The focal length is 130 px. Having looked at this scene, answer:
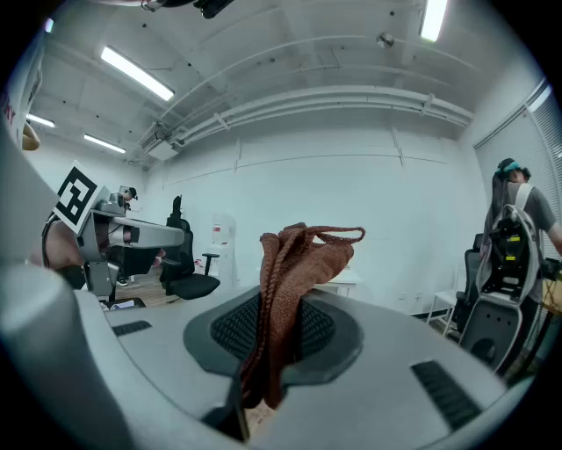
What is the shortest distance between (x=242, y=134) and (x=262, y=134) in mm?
472

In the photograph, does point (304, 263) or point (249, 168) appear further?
point (249, 168)

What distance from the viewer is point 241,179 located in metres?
2.09

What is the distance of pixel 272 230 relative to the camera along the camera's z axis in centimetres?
181.7

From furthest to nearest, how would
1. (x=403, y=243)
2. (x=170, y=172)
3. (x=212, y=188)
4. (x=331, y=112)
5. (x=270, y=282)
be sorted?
(x=170, y=172)
(x=212, y=188)
(x=331, y=112)
(x=403, y=243)
(x=270, y=282)

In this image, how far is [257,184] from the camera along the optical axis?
1.97 meters

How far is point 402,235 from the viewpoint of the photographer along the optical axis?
4.185 ft

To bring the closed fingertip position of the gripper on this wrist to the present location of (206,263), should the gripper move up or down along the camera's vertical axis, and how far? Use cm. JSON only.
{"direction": "down", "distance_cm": 48.2}

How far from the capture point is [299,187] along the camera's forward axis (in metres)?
1.76

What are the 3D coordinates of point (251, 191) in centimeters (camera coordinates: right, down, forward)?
(-44.0, -46.1, 199.5)

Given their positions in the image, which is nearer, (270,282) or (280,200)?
(270,282)

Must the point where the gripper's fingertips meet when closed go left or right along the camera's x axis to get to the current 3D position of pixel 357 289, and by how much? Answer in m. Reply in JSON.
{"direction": "right", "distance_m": 0.952}

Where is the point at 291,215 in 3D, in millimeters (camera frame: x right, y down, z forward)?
(145, -71, 1757)

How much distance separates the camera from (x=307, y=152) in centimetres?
178.0

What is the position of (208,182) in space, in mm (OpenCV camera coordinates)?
(-1386, -749, 2340)

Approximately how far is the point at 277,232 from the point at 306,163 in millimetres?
1037

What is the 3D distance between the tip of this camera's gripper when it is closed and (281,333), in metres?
0.04

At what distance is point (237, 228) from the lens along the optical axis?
200.8cm

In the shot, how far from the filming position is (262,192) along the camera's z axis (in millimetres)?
1933

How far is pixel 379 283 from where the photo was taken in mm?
1303

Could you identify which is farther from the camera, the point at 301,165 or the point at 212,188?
the point at 212,188

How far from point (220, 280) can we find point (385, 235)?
2263 mm

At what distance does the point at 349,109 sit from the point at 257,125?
163.5 cm

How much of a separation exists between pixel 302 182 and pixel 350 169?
2.205ft

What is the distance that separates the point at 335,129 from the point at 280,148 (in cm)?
89.8

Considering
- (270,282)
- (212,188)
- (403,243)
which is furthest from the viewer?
(212,188)

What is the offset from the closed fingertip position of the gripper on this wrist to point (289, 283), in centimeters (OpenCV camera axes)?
(1.3, -1.2, -2.4)
